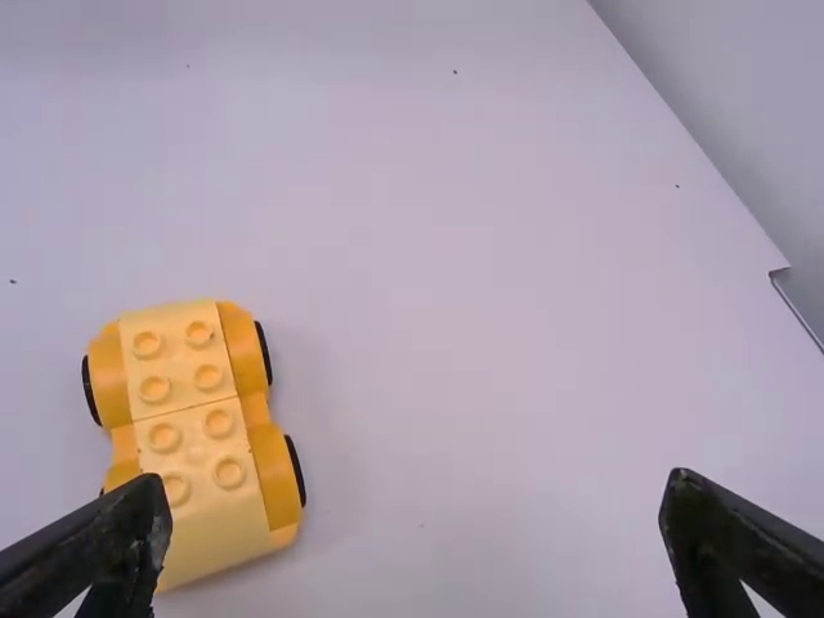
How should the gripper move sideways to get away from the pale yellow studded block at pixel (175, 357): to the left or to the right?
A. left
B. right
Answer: B.
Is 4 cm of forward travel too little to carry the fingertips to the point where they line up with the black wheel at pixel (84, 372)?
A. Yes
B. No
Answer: A.
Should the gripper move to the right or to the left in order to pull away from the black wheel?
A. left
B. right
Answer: B.
